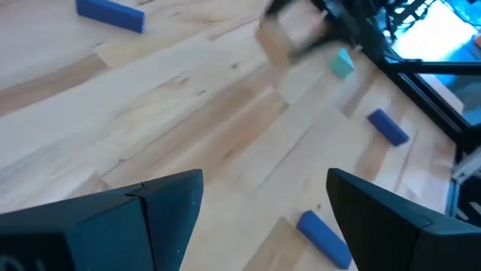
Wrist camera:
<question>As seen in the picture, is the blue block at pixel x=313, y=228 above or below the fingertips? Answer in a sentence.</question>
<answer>In the picture, the blue block at pixel x=313, y=228 is below the fingertips.</answer>
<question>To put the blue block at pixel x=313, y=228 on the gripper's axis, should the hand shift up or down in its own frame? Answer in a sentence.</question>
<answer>In the tool frame, pointing straight at the blue block at pixel x=313, y=228 requires the gripper to move down.</answer>
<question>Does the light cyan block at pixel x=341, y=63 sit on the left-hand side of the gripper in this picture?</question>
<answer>No</answer>
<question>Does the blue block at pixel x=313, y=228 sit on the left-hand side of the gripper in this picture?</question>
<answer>No</answer>
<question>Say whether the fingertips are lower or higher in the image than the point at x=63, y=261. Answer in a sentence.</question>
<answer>In the image, the fingertips appear higher than the point at x=63, y=261.</answer>
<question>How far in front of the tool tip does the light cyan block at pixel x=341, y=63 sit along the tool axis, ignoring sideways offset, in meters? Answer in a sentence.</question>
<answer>Depth-wise, along the approach, the light cyan block at pixel x=341, y=63 lies in front of the fingers by 0.387 m.</answer>
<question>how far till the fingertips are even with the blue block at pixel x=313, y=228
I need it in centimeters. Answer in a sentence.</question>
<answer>Along the gripper's pointing direction, the blue block at pixel x=313, y=228 lies ahead of the fingertips by 13.8 cm.</answer>
